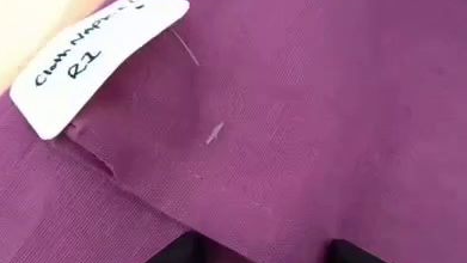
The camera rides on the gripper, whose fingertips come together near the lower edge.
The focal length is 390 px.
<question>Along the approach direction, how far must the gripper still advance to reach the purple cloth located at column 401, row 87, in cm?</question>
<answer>2.9 centimetres</answer>
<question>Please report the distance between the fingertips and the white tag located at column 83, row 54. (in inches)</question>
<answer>3.0 inches</answer>
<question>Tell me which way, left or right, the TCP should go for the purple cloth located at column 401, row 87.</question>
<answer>Right</answer>
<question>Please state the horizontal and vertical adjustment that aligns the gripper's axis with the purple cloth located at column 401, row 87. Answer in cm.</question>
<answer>Right by 4.4 centimetres and up by 4.3 centimetres</answer>
